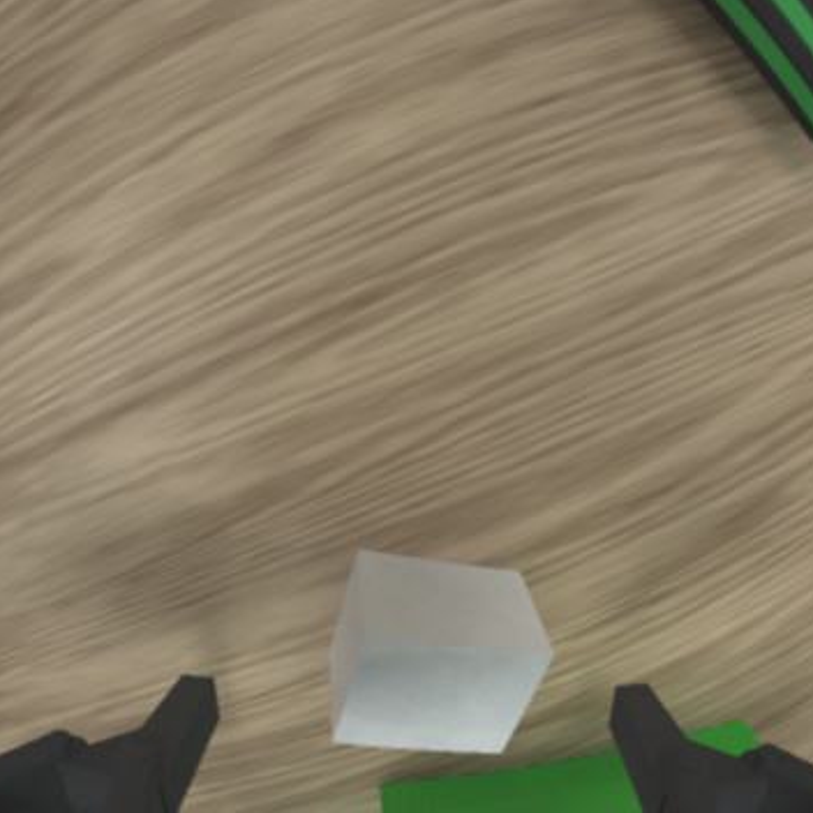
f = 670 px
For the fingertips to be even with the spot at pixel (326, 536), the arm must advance 0.3 in.
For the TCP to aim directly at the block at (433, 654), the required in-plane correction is 0.1 in right and 0.9 in up.
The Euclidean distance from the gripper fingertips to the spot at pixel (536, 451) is 2.3 in.
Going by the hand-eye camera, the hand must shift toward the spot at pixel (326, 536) up.
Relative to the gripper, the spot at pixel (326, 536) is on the left.
